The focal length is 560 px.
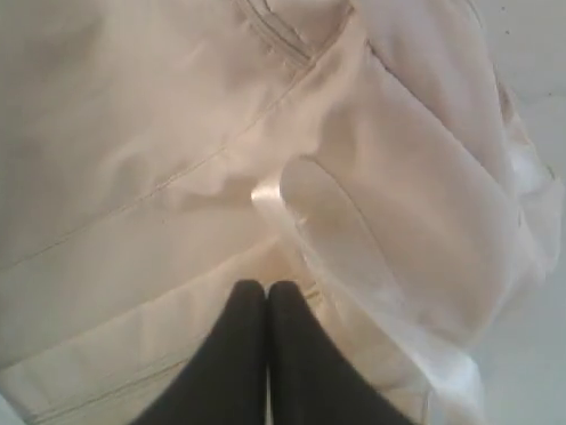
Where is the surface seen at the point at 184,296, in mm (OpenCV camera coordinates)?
(-57, 49, 329)

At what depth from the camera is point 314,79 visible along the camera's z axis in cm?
26.2

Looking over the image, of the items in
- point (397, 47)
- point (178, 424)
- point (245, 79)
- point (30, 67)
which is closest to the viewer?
point (178, 424)

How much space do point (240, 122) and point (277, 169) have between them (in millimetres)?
41

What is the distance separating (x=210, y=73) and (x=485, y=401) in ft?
0.773

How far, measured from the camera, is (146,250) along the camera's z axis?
13.65 inches

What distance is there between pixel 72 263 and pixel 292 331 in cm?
29.6

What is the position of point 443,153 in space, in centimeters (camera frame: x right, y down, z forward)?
(6.8, -2.5, 24.3)

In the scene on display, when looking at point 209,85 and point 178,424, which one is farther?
point 209,85

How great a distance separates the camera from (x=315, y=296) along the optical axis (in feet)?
0.966

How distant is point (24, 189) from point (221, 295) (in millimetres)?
159

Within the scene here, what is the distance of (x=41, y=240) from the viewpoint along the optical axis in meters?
0.364

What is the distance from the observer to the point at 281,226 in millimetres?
288

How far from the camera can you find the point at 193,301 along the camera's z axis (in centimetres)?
32.6

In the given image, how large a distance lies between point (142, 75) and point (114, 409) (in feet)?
0.643

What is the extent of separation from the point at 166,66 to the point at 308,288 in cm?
15.5

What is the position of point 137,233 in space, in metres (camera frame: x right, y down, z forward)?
(-0.091, 0.013, 0.352)

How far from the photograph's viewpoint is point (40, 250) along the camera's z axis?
1.187ft

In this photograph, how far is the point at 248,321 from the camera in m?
0.097

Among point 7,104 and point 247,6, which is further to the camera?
point 7,104

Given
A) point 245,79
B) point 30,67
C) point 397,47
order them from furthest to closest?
point 30,67 → point 245,79 → point 397,47

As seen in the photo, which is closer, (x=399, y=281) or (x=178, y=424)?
(x=178, y=424)

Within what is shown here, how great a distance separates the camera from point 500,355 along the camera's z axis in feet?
1.090
